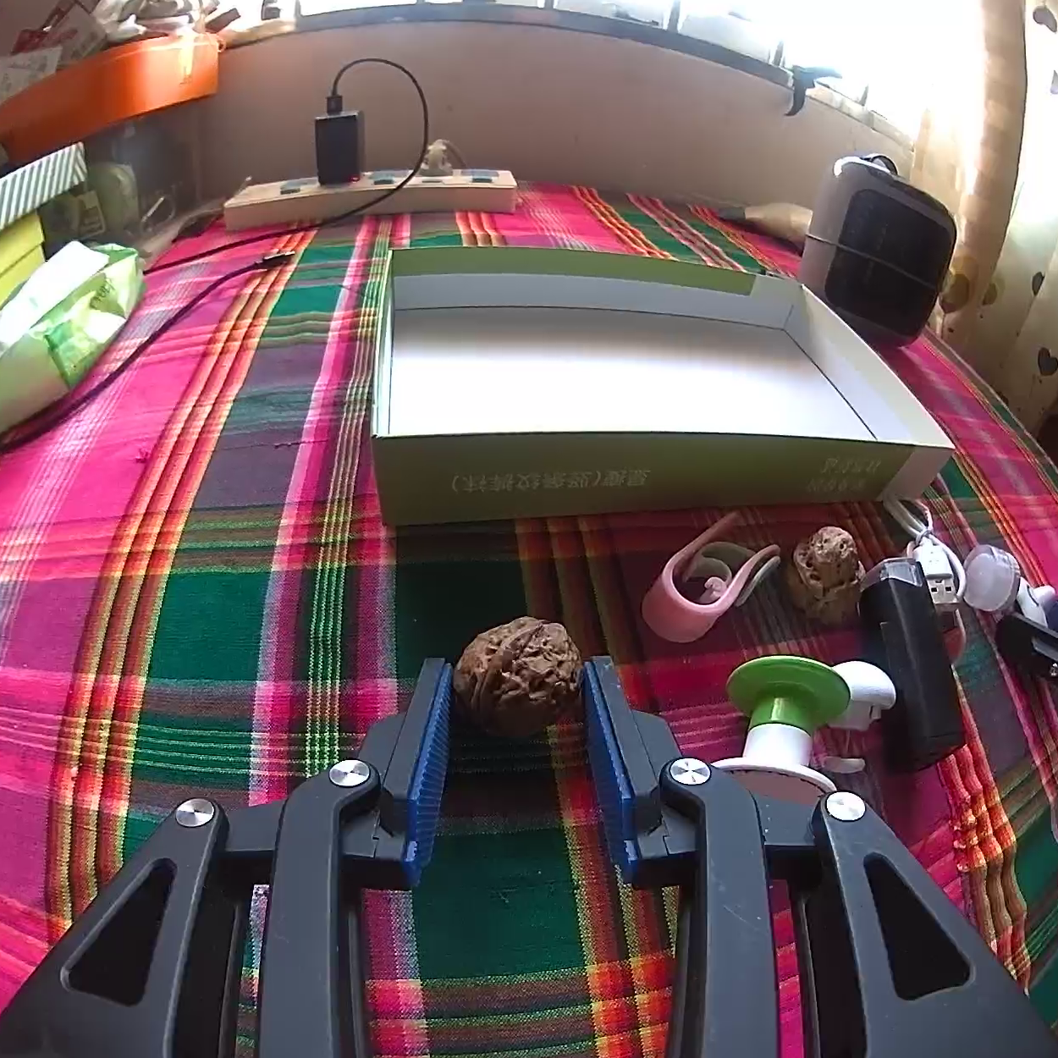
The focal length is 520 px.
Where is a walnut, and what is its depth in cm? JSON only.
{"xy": [517, 674], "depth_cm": 10.9}
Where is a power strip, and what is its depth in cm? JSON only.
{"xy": [367, 189], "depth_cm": 34.4}
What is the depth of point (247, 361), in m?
0.212
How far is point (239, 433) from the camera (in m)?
0.182
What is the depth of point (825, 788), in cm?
8.7
